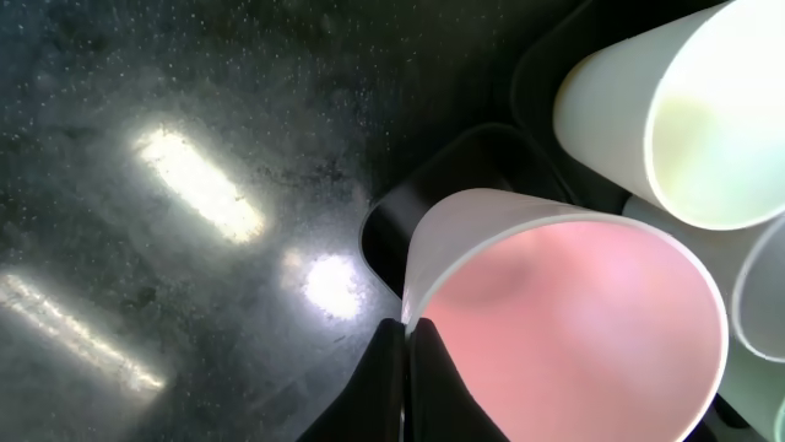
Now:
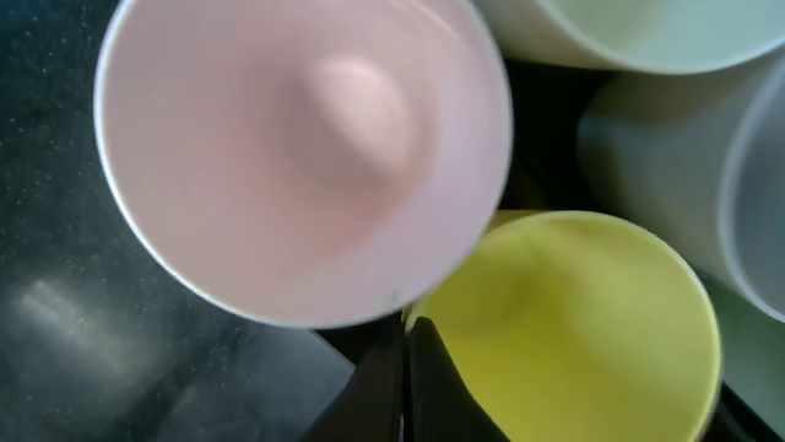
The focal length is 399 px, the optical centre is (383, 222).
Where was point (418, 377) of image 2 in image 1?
on the gripper
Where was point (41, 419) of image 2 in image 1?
[204, 412]
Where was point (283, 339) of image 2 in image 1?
hidden
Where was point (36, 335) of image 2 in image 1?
[211, 349]
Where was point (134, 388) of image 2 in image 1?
[278, 390]
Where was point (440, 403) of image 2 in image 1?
on the gripper
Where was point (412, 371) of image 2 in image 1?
on the gripper
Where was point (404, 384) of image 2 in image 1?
on the gripper
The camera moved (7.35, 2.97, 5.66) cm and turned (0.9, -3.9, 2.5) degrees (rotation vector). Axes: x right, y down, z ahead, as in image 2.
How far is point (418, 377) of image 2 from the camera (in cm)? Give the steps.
Same point in image 1: it moves with the camera, so can't triangulate
Depth: about 7.3 cm
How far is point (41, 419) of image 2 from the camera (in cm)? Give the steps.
Same point in image 1: (204, 412)
Lens distortion: small
Without the rotation = (204, 412) rotated by (-0.9, 3.9, -2.5) degrees = (243, 421)
Shift in x = 243 - 41 = 202 px
Pixels from centre = 243 - 383 = -140 px
Depth = (focal length * move right - pixels from centre * move ahead) / shift = (399 * 7.35 - (-140) * 5.66) / 202 = (2932.65 - (-792.4)) / 202 = 3725.05 / 202 = 18.4 cm
